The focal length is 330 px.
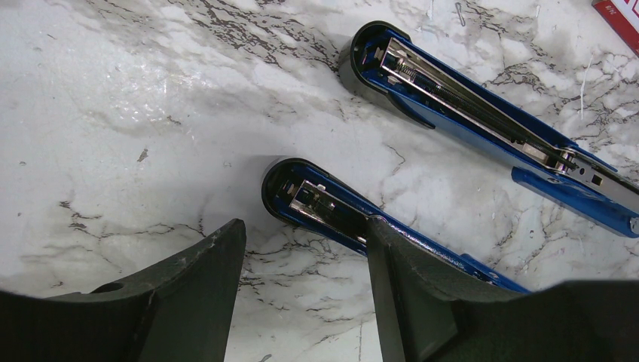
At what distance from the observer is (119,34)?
126mm

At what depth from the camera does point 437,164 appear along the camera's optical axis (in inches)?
7.36

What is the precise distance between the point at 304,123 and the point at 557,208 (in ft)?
0.635

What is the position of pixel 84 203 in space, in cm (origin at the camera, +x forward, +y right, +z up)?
(13.4, -9.9, -0.8)

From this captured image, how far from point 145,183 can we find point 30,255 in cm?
5.2

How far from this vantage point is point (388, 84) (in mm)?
140

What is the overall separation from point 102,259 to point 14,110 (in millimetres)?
66

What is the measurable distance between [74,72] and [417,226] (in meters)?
0.179

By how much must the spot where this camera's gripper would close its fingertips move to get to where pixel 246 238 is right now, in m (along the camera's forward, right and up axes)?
(0.002, -0.028, -0.006)

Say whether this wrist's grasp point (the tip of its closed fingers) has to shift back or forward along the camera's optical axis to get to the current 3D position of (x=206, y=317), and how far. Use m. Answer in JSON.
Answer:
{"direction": "back", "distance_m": 0.053}

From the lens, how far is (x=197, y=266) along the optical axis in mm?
90

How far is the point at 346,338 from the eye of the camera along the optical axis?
19.1 centimetres

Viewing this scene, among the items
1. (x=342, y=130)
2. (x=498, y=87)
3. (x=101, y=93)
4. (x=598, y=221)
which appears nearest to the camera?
(x=101, y=93)

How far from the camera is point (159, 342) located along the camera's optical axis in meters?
0.067

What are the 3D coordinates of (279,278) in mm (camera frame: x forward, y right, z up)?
(169, -22, -49)

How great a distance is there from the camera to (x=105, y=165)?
0.134 meters

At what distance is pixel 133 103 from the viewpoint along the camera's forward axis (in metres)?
0.133

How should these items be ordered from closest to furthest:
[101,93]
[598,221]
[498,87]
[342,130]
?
[101,93]
[342,130]
[498,87]
[598,221]

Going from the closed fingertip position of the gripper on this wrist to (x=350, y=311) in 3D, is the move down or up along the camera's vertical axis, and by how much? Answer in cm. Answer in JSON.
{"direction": "down", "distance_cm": 5.5}

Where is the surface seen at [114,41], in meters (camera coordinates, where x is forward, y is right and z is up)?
(0.126, -0.081, 0.056)

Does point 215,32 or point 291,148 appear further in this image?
point 291,148

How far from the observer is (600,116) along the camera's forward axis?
0.733 feet

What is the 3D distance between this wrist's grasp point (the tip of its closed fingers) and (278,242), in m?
0.024

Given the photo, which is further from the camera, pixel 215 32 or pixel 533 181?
pixel 533 181

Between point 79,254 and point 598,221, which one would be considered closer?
point 79,254

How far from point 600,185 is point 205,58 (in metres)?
0.235

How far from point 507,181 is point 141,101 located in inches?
8.23
